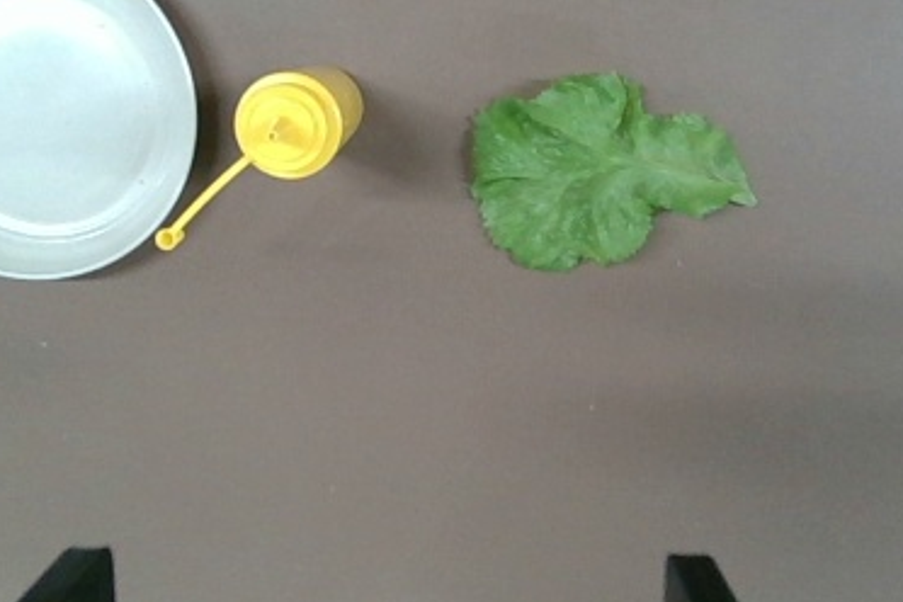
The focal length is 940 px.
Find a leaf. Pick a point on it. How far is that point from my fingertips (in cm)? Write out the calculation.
Where the fingertips would meet: pixel (398, 576), depth ≈ 16.4 cm
Leaf: pixel (581, 168), depth ≈ 55.3 cm
Forward = object depth - fingertip depth = 55.3 - 16.4 = 38.9 cm
Right of the fingertips ≈ 8.2 cm
Down from the fingertips ≈ -9.9 cm
Total distance = √(forward² + right² + down²) = √(38.9² + 8.2² + (-9.9)²) = 41.0 cm
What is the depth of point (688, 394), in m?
0.590
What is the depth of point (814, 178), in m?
0.564
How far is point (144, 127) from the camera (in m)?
0.551
